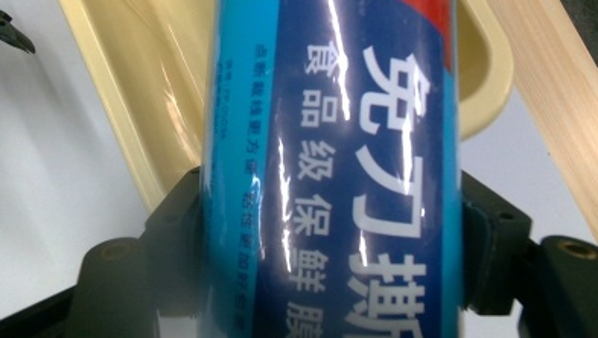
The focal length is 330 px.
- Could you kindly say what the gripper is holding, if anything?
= The gripper is holding a shiny blue package with Chinese characters printed on it.
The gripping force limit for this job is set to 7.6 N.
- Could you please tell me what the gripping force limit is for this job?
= The gripping force limit is 7.6 N.
- The spot at pixel (61, 108) is it farther from camera than the spot at pixel (376, 142)?
= yes
- the depth at the spot at pixel (408, 251) (cm)?
= 6.3
- Find the depth of the blue tube at (335, 171). I need it in cm.
= 6.1
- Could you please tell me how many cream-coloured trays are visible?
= There is one cream-coloured tray visible.
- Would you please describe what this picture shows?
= A shiny blue package with white Chinese writing is held between dark gripper fingers, above a cream tray on a pale surface with a wooden edge to the right.
